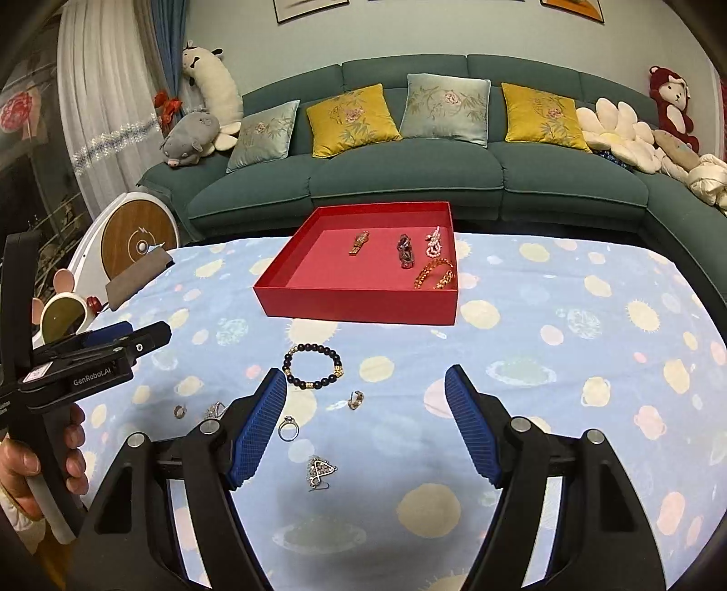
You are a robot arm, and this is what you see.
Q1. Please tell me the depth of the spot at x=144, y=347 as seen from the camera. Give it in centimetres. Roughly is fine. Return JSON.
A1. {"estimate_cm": 15}

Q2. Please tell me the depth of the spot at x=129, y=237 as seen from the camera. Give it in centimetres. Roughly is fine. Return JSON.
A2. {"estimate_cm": 90}

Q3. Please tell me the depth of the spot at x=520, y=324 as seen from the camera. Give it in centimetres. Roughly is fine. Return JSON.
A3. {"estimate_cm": 28}

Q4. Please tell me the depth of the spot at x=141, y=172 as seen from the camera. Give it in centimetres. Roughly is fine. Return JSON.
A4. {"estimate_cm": 116}

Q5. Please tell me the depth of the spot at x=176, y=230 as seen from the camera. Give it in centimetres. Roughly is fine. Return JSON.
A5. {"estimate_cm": 117}

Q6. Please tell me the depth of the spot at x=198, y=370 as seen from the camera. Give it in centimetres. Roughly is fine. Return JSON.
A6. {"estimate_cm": 30}

